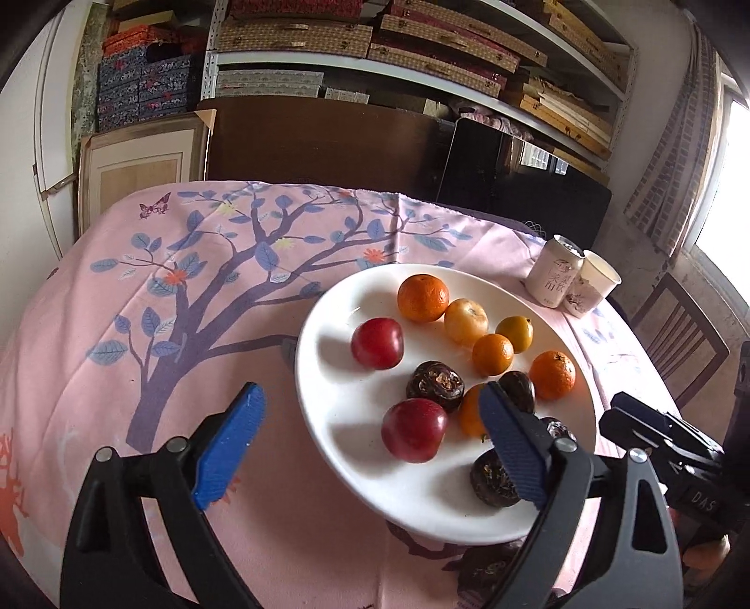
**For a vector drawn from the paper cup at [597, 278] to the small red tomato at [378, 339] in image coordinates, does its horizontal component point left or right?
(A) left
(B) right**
A

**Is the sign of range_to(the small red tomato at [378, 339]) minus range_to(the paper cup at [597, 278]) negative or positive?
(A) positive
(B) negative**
B

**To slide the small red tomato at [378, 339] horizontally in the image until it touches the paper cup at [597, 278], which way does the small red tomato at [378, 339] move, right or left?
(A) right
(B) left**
A

